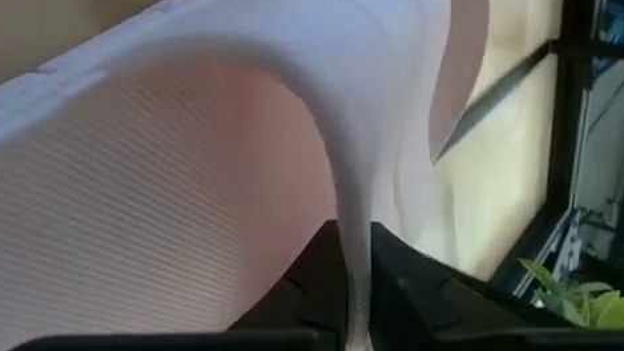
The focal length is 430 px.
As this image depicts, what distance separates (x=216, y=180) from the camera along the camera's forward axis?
12.9 cm

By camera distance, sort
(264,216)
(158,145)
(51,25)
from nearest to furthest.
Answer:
(51,25)
(158,145)
(264,216)

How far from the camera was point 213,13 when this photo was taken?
103 mm

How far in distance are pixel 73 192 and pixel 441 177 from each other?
0.613 feet

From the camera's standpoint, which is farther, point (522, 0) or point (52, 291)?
point (522, 0)

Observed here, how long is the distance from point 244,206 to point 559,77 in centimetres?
29.5

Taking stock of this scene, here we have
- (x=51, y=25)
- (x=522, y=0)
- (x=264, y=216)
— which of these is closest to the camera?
(x=51, y=25)

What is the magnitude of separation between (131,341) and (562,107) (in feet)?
1.243

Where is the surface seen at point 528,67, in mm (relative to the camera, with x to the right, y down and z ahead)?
(146, -73, 286)

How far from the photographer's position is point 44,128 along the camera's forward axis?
0.093 meters

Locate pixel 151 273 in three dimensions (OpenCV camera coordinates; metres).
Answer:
(-0.045, 0.028, 0.123)

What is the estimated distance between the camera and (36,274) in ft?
0.332

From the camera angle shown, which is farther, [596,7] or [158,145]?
[596,7]

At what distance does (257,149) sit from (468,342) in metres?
0.100

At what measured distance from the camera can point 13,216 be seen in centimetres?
9.4

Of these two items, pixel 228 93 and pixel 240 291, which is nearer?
pixel 228 93

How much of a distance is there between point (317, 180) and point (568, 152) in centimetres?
29.2

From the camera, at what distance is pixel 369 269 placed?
0.087 meters

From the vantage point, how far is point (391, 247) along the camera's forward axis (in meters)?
0.088

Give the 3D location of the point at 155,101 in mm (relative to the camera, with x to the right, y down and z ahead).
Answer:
(-39, -18, 108)

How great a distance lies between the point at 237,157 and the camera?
0.433 ft

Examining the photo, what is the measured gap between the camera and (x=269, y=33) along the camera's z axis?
0.334 ft
